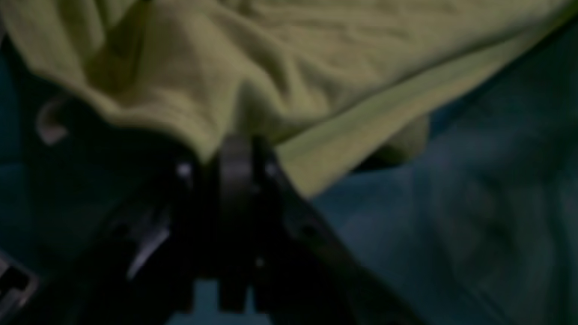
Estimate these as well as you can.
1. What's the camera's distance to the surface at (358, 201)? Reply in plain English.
I'd say 262mm.
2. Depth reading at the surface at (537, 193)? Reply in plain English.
299mm, roughly.
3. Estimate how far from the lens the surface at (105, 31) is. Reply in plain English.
191mm from the camera.
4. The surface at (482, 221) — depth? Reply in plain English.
282mm or so.
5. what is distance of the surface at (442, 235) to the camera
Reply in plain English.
That's 272mm.
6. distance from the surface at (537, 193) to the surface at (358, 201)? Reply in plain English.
The distance is about 127mm.
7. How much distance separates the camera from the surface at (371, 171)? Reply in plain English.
271mm from the camera.
